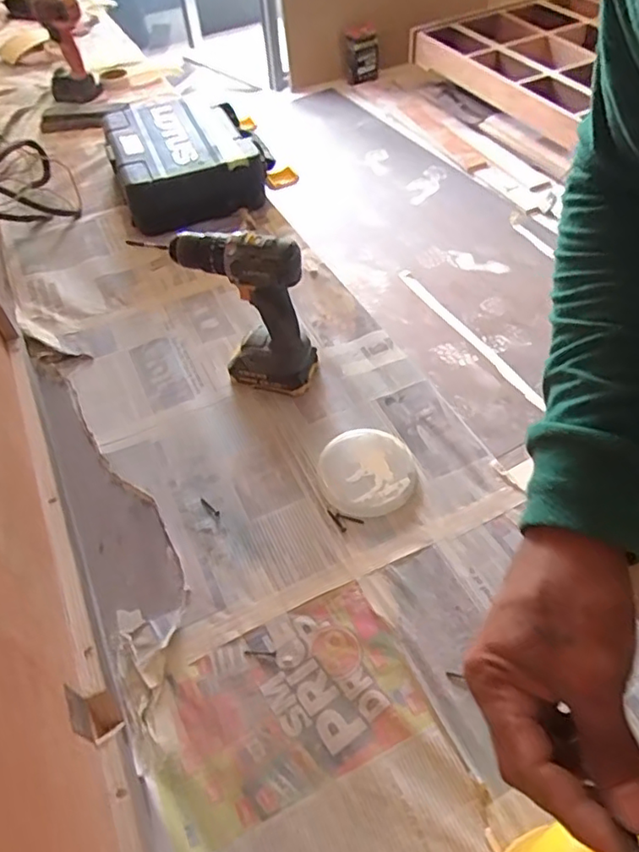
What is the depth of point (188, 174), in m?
1.107
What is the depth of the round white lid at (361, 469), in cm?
72.4
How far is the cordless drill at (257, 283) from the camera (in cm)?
77.0
